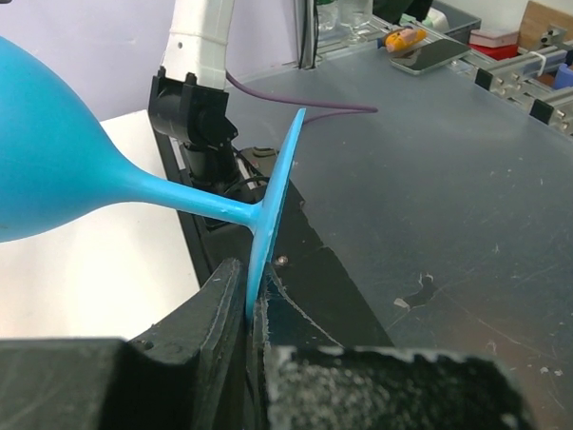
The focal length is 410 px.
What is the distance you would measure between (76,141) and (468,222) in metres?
0.45

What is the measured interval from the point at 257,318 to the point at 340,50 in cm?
84.6

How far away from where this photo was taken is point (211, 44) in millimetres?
442

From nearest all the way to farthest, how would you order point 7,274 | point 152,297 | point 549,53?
point 152,297
point 7,274
point 549,53

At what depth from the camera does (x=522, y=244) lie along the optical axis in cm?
45.2

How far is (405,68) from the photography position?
76.3cm

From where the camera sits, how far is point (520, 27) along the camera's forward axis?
249.7cm

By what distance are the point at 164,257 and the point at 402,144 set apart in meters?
0.36

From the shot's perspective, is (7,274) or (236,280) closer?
(236,280)

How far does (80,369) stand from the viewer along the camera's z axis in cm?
3.2

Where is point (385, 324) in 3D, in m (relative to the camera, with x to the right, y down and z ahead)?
(0.093, 0.103, 0.392)

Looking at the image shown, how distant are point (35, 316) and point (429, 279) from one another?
16.53 inches

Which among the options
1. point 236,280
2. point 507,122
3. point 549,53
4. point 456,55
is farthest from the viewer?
point 456,55

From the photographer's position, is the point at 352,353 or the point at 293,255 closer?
the point at 352,353

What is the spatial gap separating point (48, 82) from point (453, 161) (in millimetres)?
526

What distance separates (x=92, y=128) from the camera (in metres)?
0.14

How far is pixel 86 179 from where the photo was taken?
0.13 m

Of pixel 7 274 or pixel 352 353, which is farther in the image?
pixel 7 274

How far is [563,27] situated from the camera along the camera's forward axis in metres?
2.29

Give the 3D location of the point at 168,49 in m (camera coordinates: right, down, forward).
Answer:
(-0.129, -0.181, 0.446)

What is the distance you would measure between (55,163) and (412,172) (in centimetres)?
48.9

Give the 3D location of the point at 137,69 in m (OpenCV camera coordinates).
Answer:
(-0.270, -0.262, 0.733)

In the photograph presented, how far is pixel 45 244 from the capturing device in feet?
1.67
